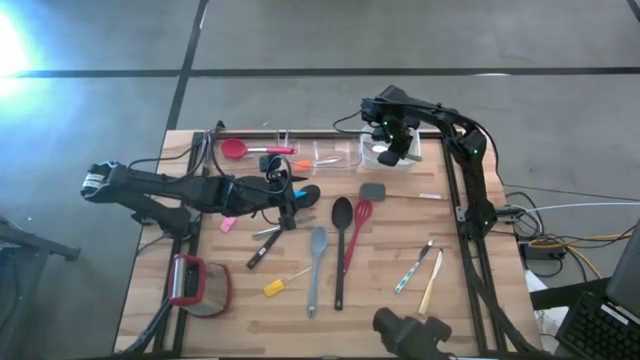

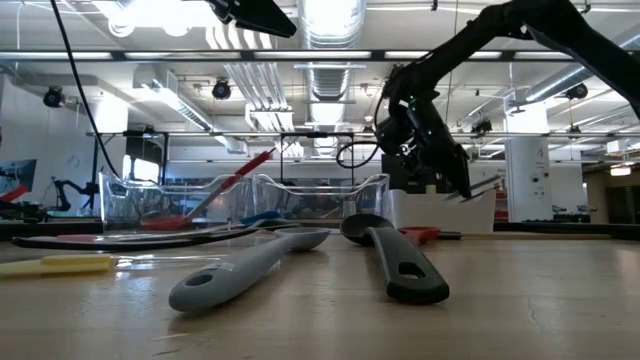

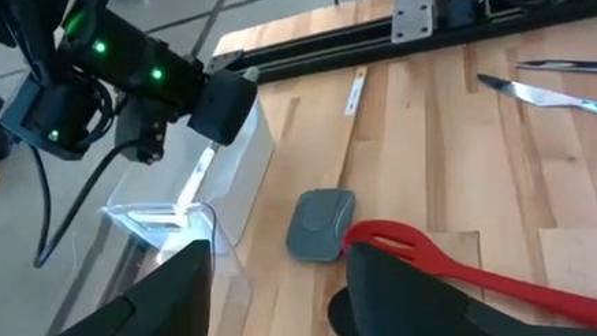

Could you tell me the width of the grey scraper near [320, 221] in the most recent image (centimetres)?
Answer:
5.9
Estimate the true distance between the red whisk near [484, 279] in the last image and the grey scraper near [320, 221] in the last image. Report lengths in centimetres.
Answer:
15.6
